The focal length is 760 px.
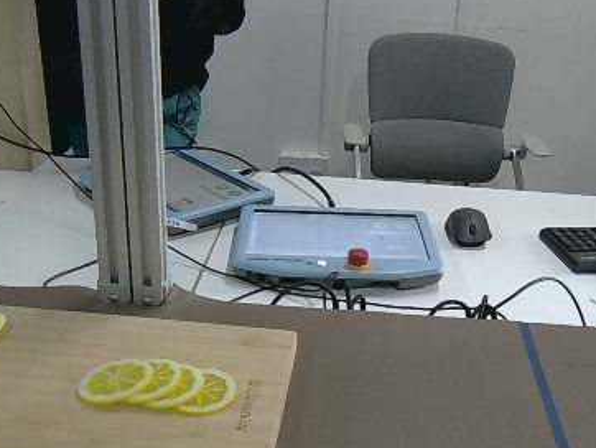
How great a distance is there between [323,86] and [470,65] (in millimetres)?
569

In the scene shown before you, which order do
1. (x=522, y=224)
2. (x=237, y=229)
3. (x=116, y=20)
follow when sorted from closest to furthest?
(x=116, y=20) < (x=237, y=229) < (x=522, y=224)

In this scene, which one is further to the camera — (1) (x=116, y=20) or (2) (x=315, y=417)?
(1) (x=116, y=20)

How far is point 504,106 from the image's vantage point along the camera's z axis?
7.454 ft

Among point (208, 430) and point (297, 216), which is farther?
point (297, 216)

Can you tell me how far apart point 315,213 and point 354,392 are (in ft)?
1.907

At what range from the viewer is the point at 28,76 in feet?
4.551

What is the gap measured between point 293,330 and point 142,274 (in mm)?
157

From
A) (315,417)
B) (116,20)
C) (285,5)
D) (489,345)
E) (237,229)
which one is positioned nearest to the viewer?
(315,417)

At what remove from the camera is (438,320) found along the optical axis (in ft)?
2.554

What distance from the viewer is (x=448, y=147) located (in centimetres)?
224.1

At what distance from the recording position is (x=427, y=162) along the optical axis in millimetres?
2247

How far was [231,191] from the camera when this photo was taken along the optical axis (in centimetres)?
128.2

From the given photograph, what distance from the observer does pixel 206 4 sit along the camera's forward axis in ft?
5.515

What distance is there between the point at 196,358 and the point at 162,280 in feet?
0.389

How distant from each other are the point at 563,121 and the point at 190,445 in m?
2.352

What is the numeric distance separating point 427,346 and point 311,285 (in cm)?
32.1

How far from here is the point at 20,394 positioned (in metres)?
0.619

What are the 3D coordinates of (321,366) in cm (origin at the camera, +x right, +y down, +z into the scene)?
(2.2, 13.1, 69.5)

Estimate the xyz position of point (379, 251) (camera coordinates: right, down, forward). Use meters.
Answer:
(0.118, 0.039, 1.100)

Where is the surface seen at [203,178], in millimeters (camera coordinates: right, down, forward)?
(-160, -76, 1332)

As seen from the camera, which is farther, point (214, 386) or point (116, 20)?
point (116, 20)

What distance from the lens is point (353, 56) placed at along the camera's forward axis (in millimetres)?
2577
